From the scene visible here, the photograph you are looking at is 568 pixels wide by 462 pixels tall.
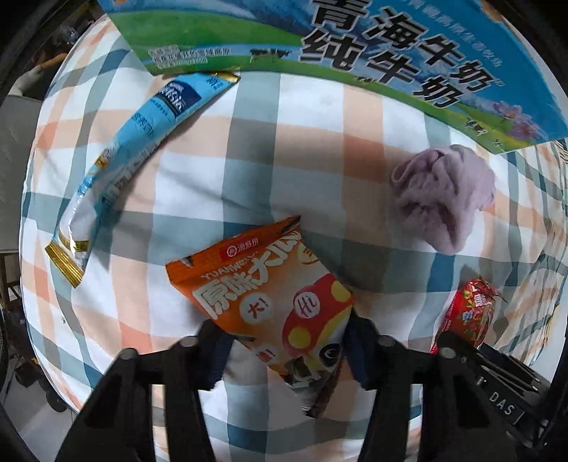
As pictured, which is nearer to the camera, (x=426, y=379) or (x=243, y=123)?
(x=426, y=379)

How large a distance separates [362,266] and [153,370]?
0.128 metres

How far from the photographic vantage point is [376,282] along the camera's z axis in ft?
0.448

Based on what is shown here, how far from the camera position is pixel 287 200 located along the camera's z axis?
12.7 centimetres

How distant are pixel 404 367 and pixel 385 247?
0.088 m

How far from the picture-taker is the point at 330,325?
0.311 feet

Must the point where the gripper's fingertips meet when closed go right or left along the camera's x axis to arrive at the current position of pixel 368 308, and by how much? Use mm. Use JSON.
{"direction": "right", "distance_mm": 53}

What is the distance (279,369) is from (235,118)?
0.477 ft

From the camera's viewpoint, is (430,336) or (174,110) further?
(430,336)

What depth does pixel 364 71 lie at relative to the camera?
0.356 feet

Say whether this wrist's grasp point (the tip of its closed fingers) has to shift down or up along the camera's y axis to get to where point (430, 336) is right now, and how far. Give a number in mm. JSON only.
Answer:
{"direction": "down", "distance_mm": 47}

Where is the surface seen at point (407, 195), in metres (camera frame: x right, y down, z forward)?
(0.075, -0.029, 0.123)

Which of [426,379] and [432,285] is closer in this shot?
[426,379]

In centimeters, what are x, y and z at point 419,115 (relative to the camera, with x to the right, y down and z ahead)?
(10.5, -10.3, 13.3)

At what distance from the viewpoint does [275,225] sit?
118 millimetres

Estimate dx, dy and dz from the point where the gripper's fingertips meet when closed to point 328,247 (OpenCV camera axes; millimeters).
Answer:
(23, -31, 1)

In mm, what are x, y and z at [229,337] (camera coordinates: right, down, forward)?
(-29, 45, 94)

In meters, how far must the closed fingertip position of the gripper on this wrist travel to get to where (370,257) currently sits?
0.058

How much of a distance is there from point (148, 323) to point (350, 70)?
22.0 cm

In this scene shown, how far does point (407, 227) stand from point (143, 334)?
0.197 metres

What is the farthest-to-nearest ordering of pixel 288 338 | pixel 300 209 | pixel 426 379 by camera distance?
1. pixel 300 209
2. pixel 288 338
3. pixel 426 379

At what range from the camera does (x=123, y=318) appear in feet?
0.373

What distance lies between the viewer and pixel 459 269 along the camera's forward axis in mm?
146

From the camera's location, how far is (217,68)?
112 mm

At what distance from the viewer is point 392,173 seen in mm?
133

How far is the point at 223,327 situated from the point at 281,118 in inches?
4.88

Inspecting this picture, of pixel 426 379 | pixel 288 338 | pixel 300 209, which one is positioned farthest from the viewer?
pixel 300 209
